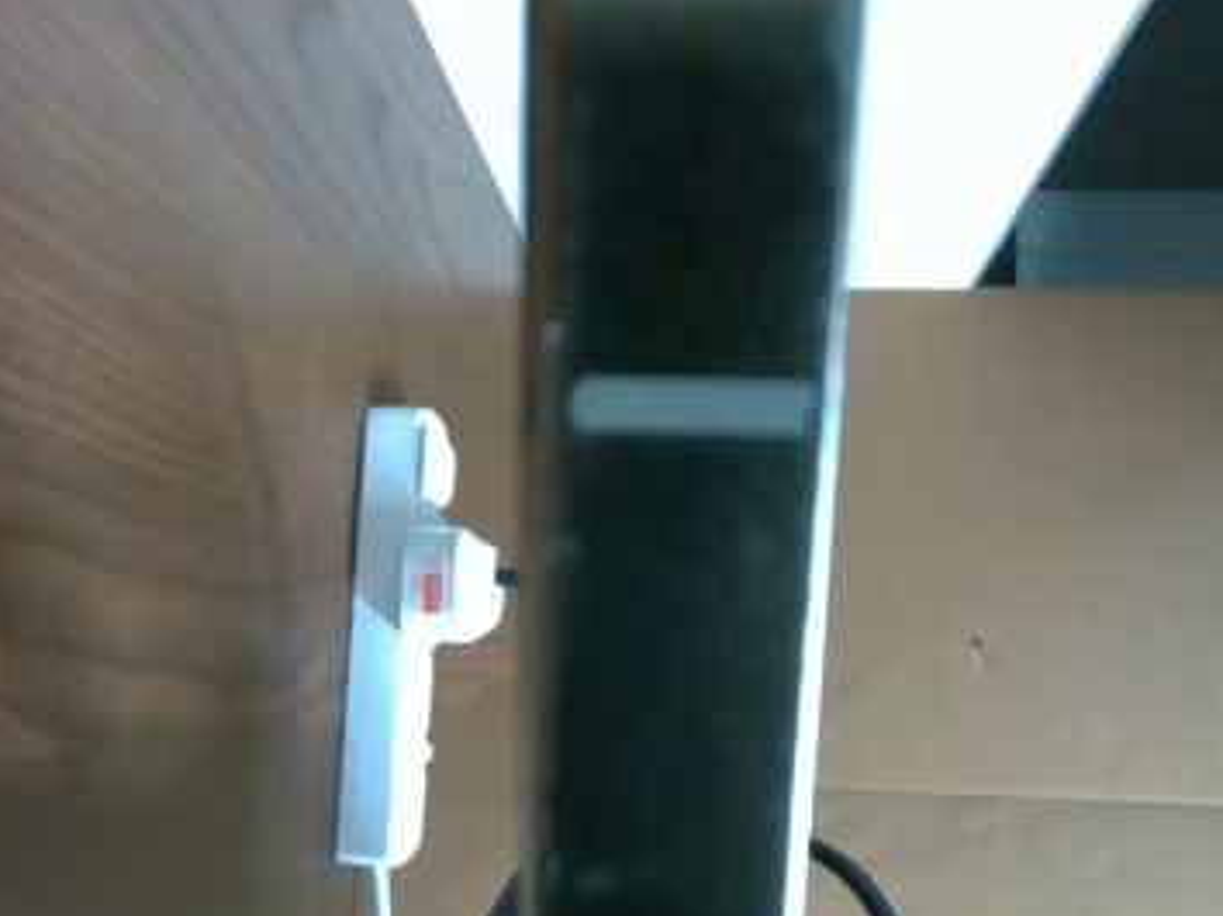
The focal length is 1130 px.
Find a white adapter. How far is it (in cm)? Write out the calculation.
Location: (426, 565)
Edge pixels: (410, 855), (440, 420)
Span in the image = sqrt((440 - 410)**2 + (855 - 420)**2) = 436 px
Actual span ~ 20.6 cm
Depth = focal length * actual span / span in the image = 1130 * 20.6 / 436 = 53.4 cm
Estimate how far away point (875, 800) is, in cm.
89.2
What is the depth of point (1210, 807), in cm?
86.2
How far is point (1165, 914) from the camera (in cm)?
85.7
